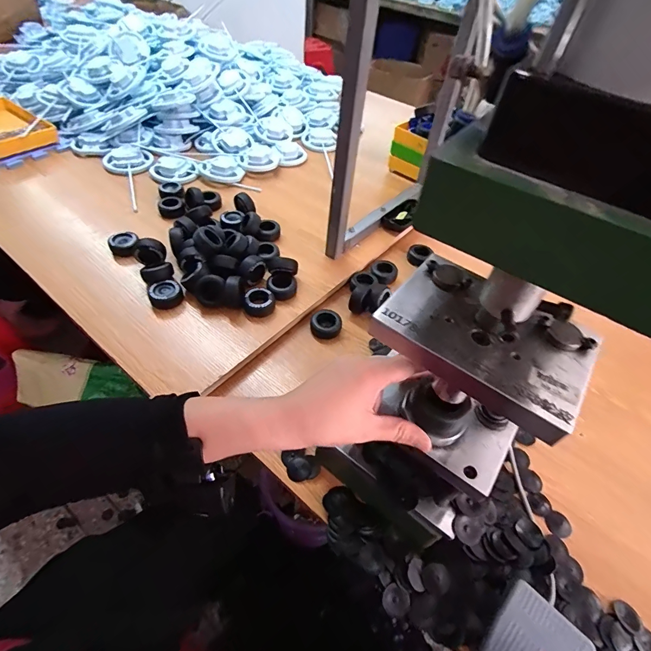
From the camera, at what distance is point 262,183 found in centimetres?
85.5

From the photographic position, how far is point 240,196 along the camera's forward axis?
719 mm

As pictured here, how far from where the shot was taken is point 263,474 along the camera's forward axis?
1.024 meters

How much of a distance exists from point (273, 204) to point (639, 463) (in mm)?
769

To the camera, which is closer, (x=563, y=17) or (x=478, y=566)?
(x=563, y=17)

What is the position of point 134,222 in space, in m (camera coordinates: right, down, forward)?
(-0.381, -0.206, 0.730)

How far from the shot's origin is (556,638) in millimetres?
348

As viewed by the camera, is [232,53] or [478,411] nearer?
[478,411]

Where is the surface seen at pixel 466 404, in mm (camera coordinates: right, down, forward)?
(121, 68, 313)

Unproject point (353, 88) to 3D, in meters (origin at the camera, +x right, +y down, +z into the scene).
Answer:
(0.036, -0.301, 0.464)

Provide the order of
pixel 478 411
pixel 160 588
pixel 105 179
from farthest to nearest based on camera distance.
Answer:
pixel 105 179
pixel 160 588
pixel 478 411

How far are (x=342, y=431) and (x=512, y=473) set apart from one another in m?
0.311

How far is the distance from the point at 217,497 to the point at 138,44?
132.6 centimetres

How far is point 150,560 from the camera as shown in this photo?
566 millimetres

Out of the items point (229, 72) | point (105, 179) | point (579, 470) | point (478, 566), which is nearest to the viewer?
point (478, 566)

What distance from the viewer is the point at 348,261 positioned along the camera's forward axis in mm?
673

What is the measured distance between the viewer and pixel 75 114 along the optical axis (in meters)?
0.997

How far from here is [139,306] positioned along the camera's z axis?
1.895ft

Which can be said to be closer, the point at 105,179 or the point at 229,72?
the point at 105,179

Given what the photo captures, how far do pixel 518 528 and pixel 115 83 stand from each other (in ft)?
4.313

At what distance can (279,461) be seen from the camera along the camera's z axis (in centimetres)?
44.9

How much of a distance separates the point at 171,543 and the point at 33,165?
913 millimetres

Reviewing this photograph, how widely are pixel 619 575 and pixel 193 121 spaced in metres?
1.182
